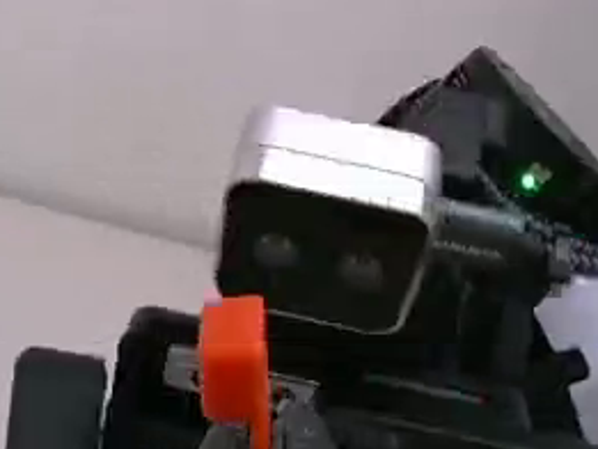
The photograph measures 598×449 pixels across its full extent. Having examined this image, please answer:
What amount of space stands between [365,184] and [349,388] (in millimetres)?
63

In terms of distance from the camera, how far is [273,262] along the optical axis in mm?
185

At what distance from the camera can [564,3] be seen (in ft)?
2.81

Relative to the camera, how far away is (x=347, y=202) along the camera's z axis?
173mm

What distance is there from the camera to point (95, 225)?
98.3 centimetres

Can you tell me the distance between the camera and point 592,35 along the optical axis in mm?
871

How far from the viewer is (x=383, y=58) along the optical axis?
889mm

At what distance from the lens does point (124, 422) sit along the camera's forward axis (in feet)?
0.75

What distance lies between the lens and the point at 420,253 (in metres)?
0.18

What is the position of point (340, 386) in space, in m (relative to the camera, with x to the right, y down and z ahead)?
(0.010, 0.038, 0.218)

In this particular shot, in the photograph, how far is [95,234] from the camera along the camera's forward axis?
38.18 inches

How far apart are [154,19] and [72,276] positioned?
10.61 inches

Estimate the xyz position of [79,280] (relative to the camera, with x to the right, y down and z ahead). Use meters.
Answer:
(-0.219, 0.055, 0.892)

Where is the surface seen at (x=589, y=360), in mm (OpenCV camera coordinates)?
(98, 45, 312)

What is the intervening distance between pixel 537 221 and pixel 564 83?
66.6 cm
